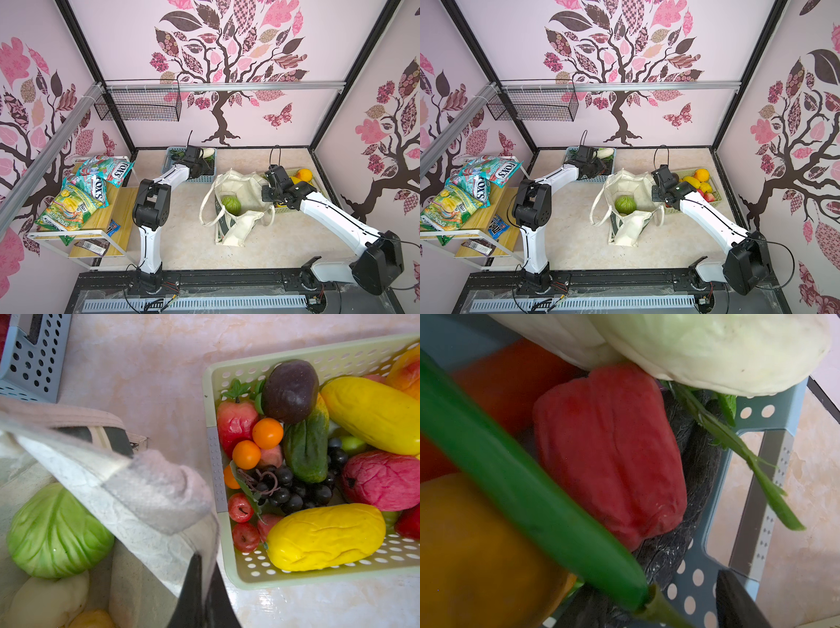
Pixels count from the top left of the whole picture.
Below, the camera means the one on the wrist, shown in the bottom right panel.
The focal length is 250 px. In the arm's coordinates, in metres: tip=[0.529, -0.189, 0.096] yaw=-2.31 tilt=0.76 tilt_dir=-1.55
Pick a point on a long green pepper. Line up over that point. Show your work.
Long green pepper: at (475, 437)
Spot straight below the gripper: (657, 589)
Offset right in the picture ~ -0.056 m
Offset up in the picture ~ 0.053 m
Picture right, in the arm's axes = (cos(yaw), sin(yaw)) = (cos(-2.31), sin(-2.31)) = (-0.674, -0.739)
Picture up, in the arm's axes = (-sin(yaw), cos(yaw)) = (0.739, -0.674)
Move = offset right * picture right + offset up * picture up = -0.056 * (-0.674, -0.739) + 0.053 * (0.739, -0.674) = (0.077, 0.006) m
Goal = tip + move = (0.529, -0.189) + (0.077, 0.006) = (0.606, -0.183) m
Distance to move = sqrt(0.077**2 + 0.006**2) = 0.077 m
Lined up already (within 0.02 m)? 0.077 >= 0.02, so no
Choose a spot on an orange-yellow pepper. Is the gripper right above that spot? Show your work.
Orange-yellow pepper: at (429, 581)
Spot straight below the gripper: (657, 589)
Offset right in the picture ~ -0.065 m
Offset up in the picture ~ 0.018 m
Picture right, in the arm's axes = (cos(yaw), sin(yaw)) = (cos(-2.31), sin(-2.31)) = (-0.674, -0.739)
Picture up, in the arm's axes = (-sin(yaw), cos(yaw)) = (0.739, -0.674)
Move = offset right * picture right + offset up * picture up = -0.065 * (-0.674, -0.739) + 0.018 * (0.739, -0.674) = (0.057, 0.036) m
Goal = tip + move = (0.529, -0.189) + (0.057, 0.036) = (0.586, -0.153) m
Distance to move = sqrt(0.057**2 + 0.036**2) = 0.067 m
Lined up (within 0.02 m)? 0.067 >= 0.02, so no
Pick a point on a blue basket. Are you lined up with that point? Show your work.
Blue basket: at (687, 605)
Spot straight below the gripper: (657, 589)
Offset right in the picture ~ 0.042 m
Offset up in the picture ~ -0.033 m
Picture right, in the arm's axes = (cos(yaw), sin(yaw)) = (cos(-2.31), sin(-2.31)) = (-0.674, -0.739)
Picture up, in the arm's axes = (-sin(yaw), cos(yaw)) = (0.739, -0.674)
Move = offset right * picture right + offset up * picture up = 0.042 * (-0.674, -0.739) + (-0.033) * (0.739, -0.674) = (-0.053, -0.009) m
Goal = tip + move = (0.529, -0.189) + (-0.053, -0.009) = (0.476, -0.198) m
Distance to move = sqrt((-0.053)**2 + (-0.009)**2) = 0.054 m
Lined up (within 0.02 m)? 0.054 >= 0.02, so no
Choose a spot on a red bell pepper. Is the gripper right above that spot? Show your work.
Red bell pepper: at (608, 456)
Spot straight below the gripper: (657, 589)
Offset right in the picture ~ -0.016 m
Offset up in the picture ~ 0.047 m
Picture right, in the arm's axes = (cos(yaw), sin(yaw)) = (cos(-2.31), sin(-2.31)) = (-0.674, -0.739)
Picture up, in the arm's axes = (-sin(yaw), cos(yaw)) = (0.739, -0.674)
Move = offset right * picture right + offset up * picture up = -0.016 * (-0.674, -0.739) + 0.047 * (0.739, -0.674) = (0.046, -0.020) m
Goal = tip + move = (0.529, -0.189) + (0.046, -0.020) = (0.575, -0.209) m
Distance to move = sqrt(0.046**2 + (-0.020)**2) = 0.050 m
Lined up (within 0.02 m)? 0.050 >= 0.02, so no
